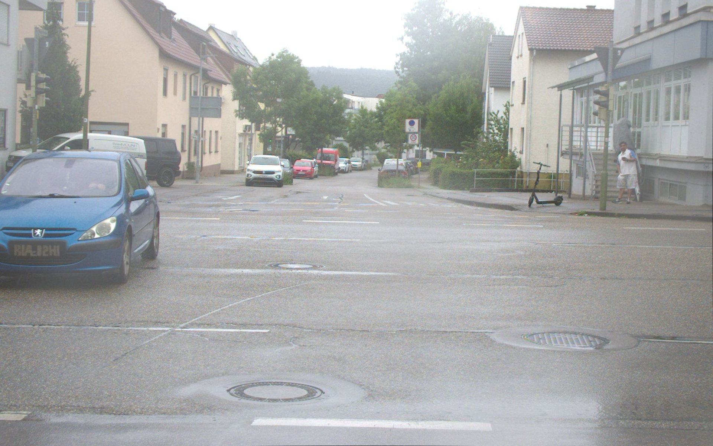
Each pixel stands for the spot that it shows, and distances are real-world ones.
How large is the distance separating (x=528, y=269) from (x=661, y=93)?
24.6 m

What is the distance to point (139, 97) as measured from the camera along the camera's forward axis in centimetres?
6155

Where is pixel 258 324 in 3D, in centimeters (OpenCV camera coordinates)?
(-92, 100, 1219)

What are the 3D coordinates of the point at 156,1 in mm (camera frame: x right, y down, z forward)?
(-10008, -10892, 64445)

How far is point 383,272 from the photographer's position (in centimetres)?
1676

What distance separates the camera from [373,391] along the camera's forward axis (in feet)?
30.2

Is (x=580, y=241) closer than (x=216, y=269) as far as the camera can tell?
No

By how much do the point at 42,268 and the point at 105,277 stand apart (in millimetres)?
875

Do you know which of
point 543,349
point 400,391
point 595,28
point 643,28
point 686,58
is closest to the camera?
point 400,391

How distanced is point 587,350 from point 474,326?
1414mm

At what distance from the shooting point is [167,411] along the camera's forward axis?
333 inches

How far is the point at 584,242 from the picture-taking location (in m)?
20.6

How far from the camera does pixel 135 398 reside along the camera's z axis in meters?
8.96

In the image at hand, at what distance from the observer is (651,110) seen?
4192 centimetres

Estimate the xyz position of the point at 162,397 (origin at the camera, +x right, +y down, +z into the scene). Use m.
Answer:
(-1.35, 1.25, 8.93)

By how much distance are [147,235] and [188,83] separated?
175 ft

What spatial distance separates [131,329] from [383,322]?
242cm

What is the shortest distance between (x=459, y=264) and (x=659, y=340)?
5852 mm

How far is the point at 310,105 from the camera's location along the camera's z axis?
73.3 meters

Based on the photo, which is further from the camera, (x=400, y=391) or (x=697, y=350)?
(x=697, y=350)

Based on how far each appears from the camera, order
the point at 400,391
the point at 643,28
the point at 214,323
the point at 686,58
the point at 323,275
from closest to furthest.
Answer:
the point at 400,391 → the point at 214,323 → the point at 323,275 → the point at 686,58 → the point at 643,28

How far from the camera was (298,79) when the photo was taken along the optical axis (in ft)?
236

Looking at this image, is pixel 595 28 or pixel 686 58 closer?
pixel 686 58
